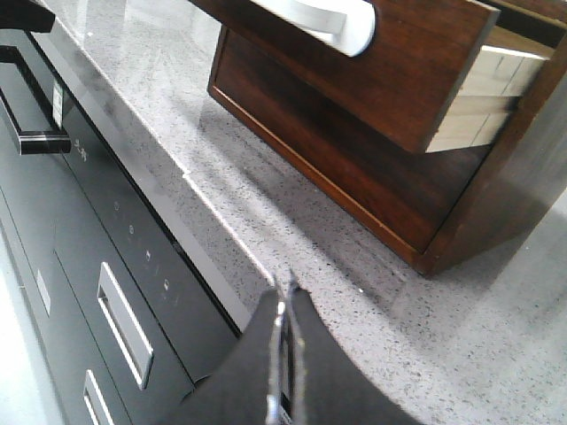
### Where along the depth axis is point (350,246), counting from the camera?
Maybe 35.5 cm.

### Which one is farther, camera-wise: point (229,248) or point (400,129)?
Point (229,248) is further away.

### Distance to point (128,107) exceeds distance to point (194,227) by how much?
Close to 7.8 cm.

### Point (208,185) — depth?
Roughly 36.4 cm from the viewpoint.

### Depth estimate for point (327,127), please.
I'd say 39.8 cm.

### Calculate the distance from point (327,127) to point (208,185).
Approximately 12.2 cm.

